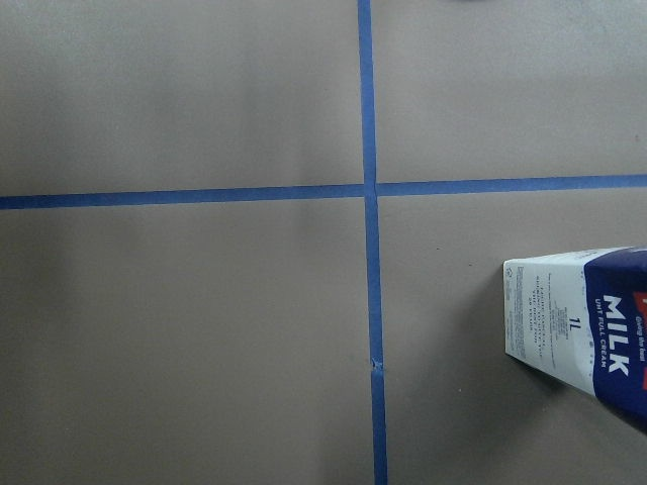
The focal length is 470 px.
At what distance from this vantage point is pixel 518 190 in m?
0.355

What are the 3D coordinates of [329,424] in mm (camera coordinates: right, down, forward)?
(4, 135, 353)

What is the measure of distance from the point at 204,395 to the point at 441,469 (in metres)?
0.186

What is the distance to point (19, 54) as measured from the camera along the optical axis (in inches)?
13.97

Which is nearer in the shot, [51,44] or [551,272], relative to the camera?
[551,272]

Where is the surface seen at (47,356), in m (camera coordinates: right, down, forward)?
(-0.209, 0.084, 0.353)

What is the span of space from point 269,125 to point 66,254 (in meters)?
0.181

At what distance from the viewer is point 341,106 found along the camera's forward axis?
0.355 m

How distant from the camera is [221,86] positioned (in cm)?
35.5

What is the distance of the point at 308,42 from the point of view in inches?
13.98

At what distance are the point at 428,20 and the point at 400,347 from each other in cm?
24.8

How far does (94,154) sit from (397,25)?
249 mm

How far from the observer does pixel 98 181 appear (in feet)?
1.162

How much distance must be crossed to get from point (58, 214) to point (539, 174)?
364 millimetres

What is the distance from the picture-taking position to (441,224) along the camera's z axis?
1.163 feet

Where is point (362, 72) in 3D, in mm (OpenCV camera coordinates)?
(29, -131, 355)

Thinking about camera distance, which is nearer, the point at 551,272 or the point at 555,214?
the point at 551,272

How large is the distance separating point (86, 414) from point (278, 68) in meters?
0.299

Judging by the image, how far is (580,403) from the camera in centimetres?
35.3

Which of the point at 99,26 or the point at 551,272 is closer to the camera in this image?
the point at 551,272

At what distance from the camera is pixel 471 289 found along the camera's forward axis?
35.4 cm
